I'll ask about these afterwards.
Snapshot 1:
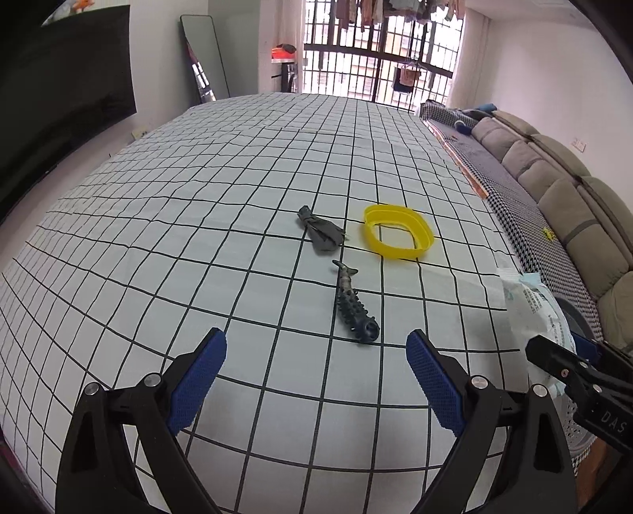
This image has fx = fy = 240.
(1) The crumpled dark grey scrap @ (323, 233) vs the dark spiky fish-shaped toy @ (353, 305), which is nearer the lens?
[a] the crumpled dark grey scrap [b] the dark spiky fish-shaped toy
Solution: [b] the dark spiky fish-shaped toy
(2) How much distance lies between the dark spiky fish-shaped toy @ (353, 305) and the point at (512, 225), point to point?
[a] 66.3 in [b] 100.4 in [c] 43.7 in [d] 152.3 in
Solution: [c] 43.7 in
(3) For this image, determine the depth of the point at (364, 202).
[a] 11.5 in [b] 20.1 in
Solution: [a] 11.5 in
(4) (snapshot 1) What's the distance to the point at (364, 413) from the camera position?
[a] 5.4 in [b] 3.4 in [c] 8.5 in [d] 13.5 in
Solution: [a] 5.4 in
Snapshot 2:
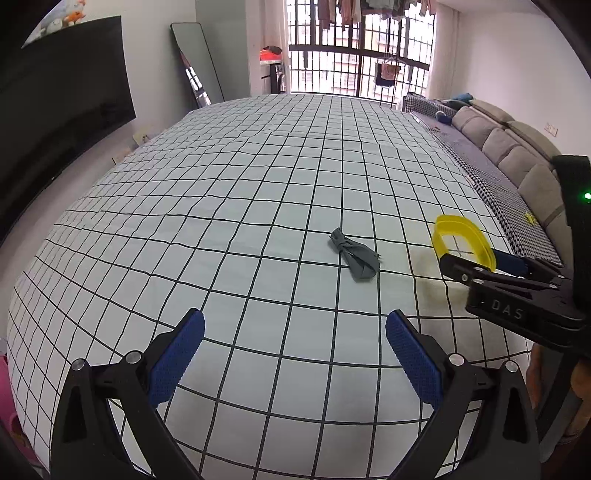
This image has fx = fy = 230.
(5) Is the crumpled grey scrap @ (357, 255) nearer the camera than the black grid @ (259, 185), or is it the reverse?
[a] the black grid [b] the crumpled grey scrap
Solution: [b] the crumpled grey scrap
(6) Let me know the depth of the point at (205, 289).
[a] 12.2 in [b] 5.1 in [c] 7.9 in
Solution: [c] 7.9 in
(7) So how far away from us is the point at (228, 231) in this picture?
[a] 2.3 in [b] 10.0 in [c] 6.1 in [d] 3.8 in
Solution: [b] 10.0 in
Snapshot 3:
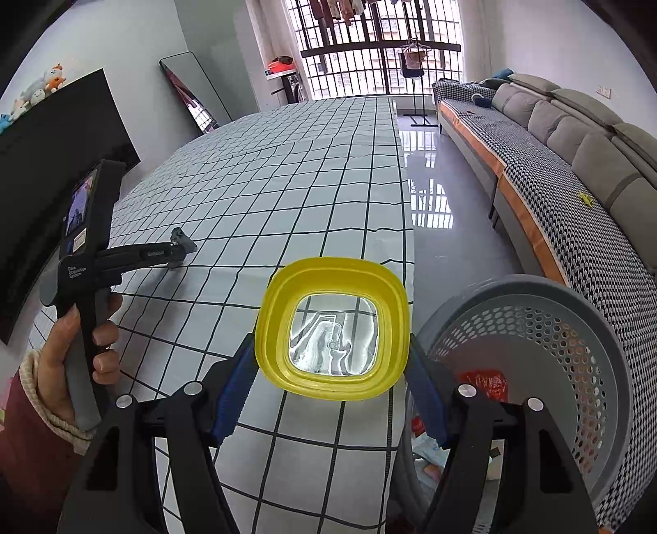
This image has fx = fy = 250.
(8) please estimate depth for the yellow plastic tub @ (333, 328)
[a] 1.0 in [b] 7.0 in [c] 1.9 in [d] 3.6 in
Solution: [b] 7.0 in
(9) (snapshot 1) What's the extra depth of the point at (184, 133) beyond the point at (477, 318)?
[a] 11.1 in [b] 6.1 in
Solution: [a] 11.1 in
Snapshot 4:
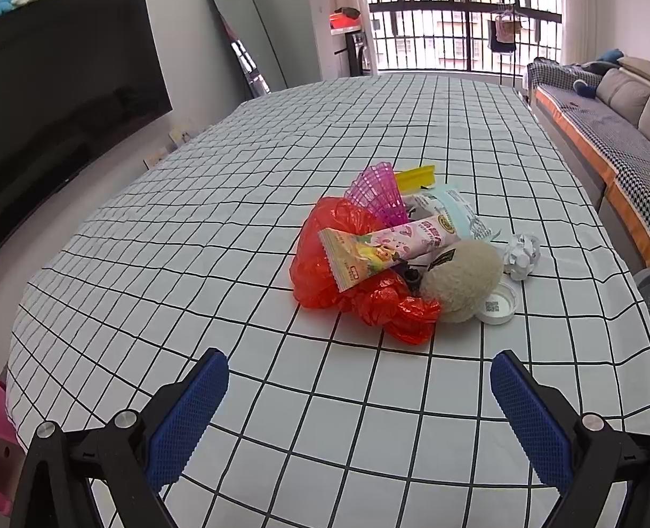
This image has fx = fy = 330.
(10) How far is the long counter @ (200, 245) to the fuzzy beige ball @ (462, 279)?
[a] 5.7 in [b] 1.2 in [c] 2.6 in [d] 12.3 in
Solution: [d] 12.3 in
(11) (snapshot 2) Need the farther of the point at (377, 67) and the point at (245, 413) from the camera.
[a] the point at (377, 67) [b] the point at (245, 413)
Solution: [a] the point at (377, 67)
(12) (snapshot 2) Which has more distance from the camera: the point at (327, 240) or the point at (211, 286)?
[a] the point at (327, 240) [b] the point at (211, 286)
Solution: [a] the point at (327, 240)
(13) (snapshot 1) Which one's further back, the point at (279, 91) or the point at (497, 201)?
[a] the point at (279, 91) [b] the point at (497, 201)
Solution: [a] the point at (279, 91)
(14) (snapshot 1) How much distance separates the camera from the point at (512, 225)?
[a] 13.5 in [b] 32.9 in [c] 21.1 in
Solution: [b] 32.9 in
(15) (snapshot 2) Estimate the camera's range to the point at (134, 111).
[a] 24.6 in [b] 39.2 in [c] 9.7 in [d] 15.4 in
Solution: [b] 39.2 in
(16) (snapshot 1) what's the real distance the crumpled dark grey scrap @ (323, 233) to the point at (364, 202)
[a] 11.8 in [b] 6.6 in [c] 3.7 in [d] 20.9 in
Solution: [c] 3.7 in
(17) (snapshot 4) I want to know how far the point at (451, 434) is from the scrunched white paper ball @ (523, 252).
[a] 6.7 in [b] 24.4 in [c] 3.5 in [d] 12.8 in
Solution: [a] 6.7 in
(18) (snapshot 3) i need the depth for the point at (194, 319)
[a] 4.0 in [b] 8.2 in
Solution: [b] 8.2 in
